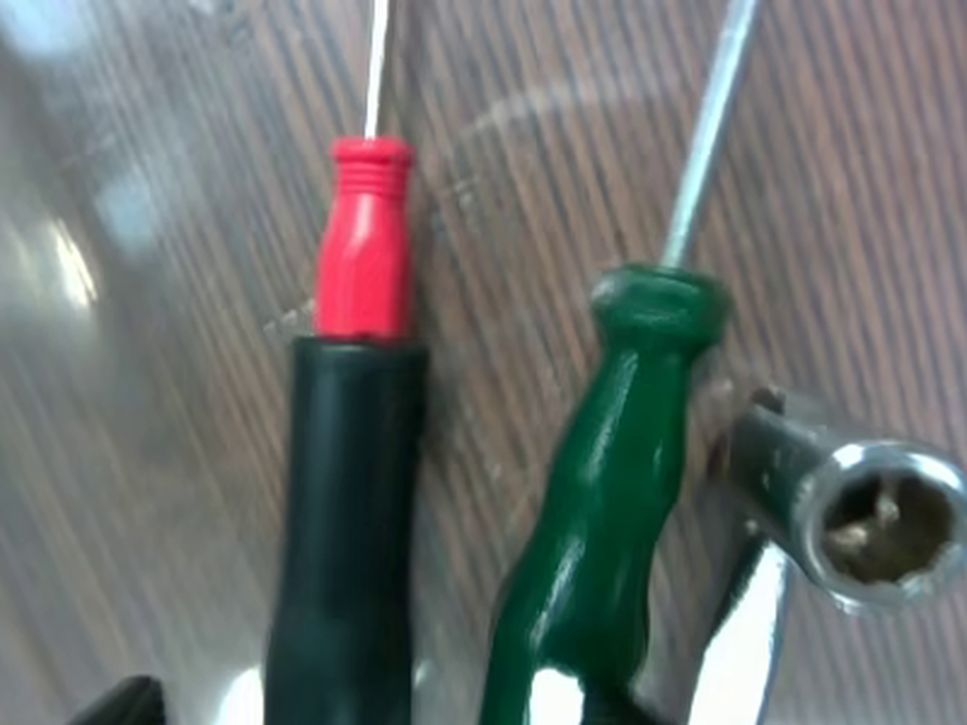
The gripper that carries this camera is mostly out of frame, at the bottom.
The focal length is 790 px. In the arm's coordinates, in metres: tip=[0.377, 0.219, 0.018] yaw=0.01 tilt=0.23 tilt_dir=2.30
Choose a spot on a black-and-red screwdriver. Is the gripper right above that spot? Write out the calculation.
Black-and-red screwdriver: at (346, 581)
Going straight down, the gripper lands at: (372, 720)
Gap right in the image ≈ -0.003 m
Gap up in the image ≈ 0.018 m
Image right, in the arm's axes = (cos(yaw), sin(yaw)) = (cos(0.01), sin(0.01)) = (1.000, 0.010)
Image up, in the arm's axes = (-sin(yaw), cos(yaw)) = (-0.010, 1.000)
Move = gap right × image right + gap up × image up = -0.003 × (1.000, 0.010) + 0.018 × (-0.010, 1.000) = (-0.003, 0.018) m
Goal = tip + move = (0.377, 0.219) + (-0.003, 0.018) = (0.374, 0.237) m
Length of the move = √((-0.003)² + 0.018²) = 0.018 m
Lined up (within 0.02 m)? 0.018 < 0.02, so yes
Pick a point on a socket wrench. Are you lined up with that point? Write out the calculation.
Socket wrench: at (854, 511)
Going straight down, the gripper lands at: (372, 720)
Gap right in the image ≈ 0.046 m
Gap up in the image ≈ 0.032 m
Image right, in the arm's axes = (cos(yaw), sin(yaw)) = (cos(0.01), sin(0.01)) = (1.000, 0.010)
Image up, in the arm's axes = (-sin(yaw), cos(yaw)) = (-0.010, 1.000)
Move = gap right × image right + gap up × image up = 0.046 × (1.000, 0.010) + 0.032 × (-0.010, 1.000) = (0.046, 0.032) m
Goal = tip + move = (0.377, 0.219) + (0.046, 0.032) = (0.423, 0.251) m
Length of the move = √(0.046² + 0.032²) = 0.056 m
Lined up (within 0.02 m)? 0.056 ≥ 0.02, so no
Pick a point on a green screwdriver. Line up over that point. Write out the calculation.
Green screwdriver: at (588, 607)
Going straight down, the gripper lands at: (372, 720)
Gap right in the image ≈ 0.025 m
Gap up in the image ≈ 0.014 m
Image right, in the arm's axes = (cos(yaw), sin(yaw)) = (cos(0.01), sin(0.01)) = (1.000, 0.010)
Image up, in the arm's axes = (-sin(yaw), cos(yaw)) = (-0.010, 1.000)
Move = gap right × image right + gap up × image up = 0.025 × (1.000, 0.010) + 0.014 × (-0.010, 1.000) = (0.025, 0.014) m
Goal = tip + move = (0.377, 0.219) + (0.025, 0.014) = (0.402, 0.233) m
Length of the move = √(0.025² + 0.014²) = 0.029 m
Lined up already (within 0.02 m)? 0.029 ≥ 0.02, so no
